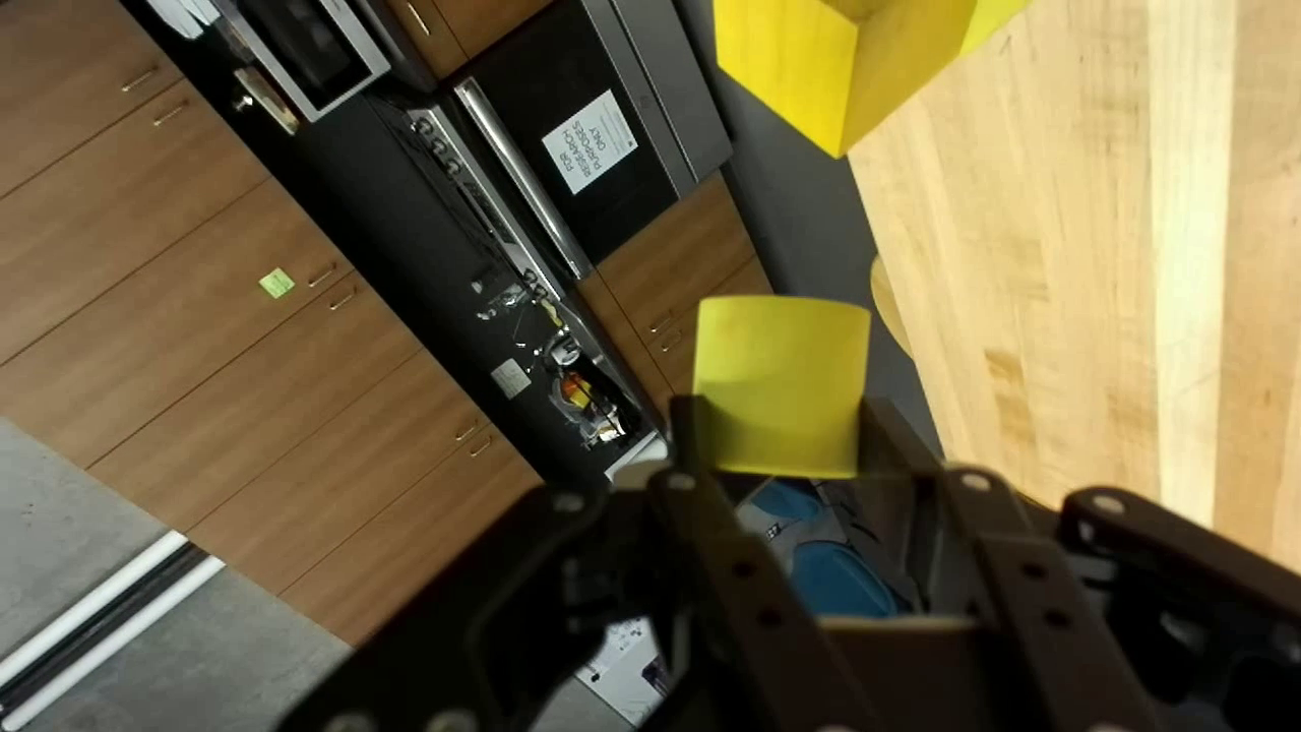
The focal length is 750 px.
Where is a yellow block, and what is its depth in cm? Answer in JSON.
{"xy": [779, 344], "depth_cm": 15.5}
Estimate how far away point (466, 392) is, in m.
2.951
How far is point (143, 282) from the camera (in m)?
2.271
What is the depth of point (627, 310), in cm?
286.8
